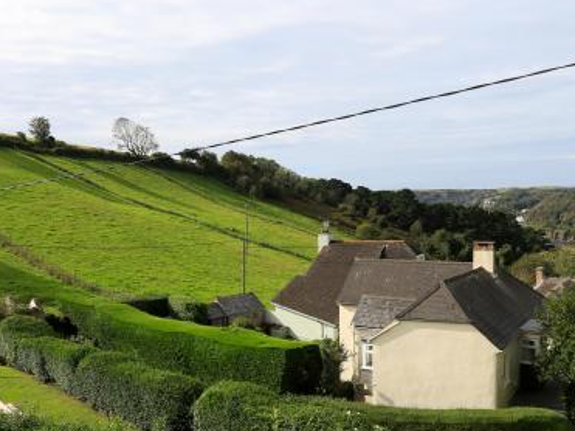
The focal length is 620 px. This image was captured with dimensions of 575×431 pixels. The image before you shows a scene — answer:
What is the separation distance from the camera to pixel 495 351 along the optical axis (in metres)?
24.5

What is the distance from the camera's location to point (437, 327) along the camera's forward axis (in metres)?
25.4

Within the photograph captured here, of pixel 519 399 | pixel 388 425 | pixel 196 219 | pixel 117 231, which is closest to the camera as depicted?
pixel 388 425

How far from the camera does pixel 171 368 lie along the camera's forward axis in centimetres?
2510

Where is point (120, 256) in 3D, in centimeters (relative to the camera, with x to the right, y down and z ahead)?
(-1400, 347, 5057)

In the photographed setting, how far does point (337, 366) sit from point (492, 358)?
263 inches

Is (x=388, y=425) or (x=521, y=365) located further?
(x=521, y=365)

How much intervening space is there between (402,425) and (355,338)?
37.9 ft

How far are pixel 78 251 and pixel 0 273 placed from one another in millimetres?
8433

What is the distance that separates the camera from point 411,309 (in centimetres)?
2592

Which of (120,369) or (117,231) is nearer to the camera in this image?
(120,369)

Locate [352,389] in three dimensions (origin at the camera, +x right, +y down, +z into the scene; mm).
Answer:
(2859, 7803, 27467)

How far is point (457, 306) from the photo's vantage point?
25326mm

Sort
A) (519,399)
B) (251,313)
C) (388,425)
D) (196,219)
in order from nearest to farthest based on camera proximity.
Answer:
(388,425), (519,399), (251,313), (196,219)

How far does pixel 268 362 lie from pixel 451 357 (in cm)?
775

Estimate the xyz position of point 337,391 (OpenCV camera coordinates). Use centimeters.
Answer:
(213, 771, 2687)

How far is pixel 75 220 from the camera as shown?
185 ft

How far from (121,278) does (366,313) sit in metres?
22.5

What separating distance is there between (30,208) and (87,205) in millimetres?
5973

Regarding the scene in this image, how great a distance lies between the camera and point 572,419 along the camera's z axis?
21196mm

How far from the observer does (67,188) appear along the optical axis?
2575 inches

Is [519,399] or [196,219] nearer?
[519,399]

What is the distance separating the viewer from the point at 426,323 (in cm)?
2556
